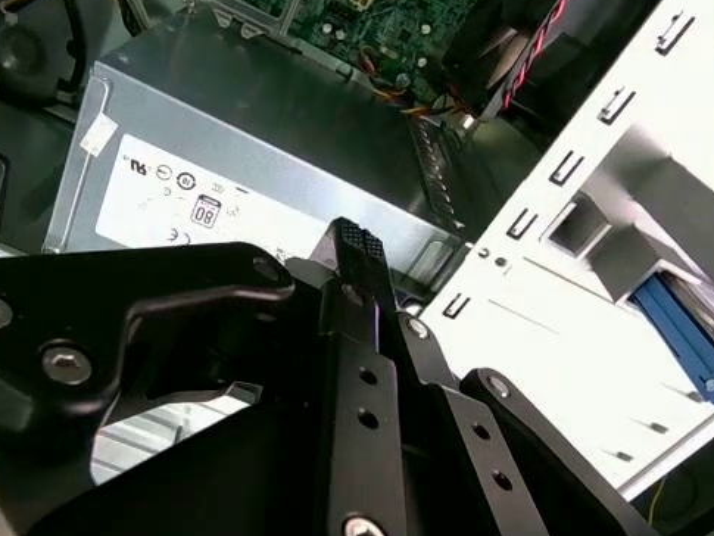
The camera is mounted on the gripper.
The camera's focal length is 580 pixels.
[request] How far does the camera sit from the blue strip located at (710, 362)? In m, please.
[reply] It's roughly 0.303 m from the lens.
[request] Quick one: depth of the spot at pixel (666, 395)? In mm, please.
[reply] 472 mm or so.
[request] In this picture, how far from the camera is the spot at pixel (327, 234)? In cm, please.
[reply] That's 15.8 cm.
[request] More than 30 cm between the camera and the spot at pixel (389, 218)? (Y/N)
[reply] N
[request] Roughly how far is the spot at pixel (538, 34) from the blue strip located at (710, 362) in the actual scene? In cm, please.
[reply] 21.4 cm
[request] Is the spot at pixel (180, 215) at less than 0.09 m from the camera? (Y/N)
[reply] N
